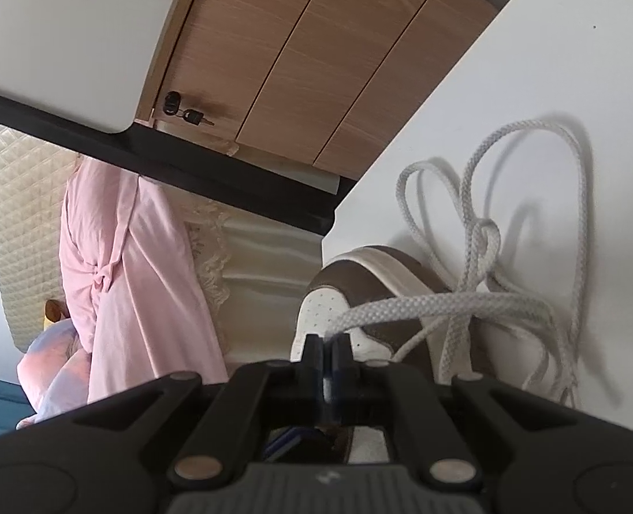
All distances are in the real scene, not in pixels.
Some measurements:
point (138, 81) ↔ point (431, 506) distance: 30 cm.
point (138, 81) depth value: 27 cm.
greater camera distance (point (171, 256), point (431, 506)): Point (171, 256).
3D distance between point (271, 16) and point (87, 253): 50 cm.
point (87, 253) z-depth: 69 cm.
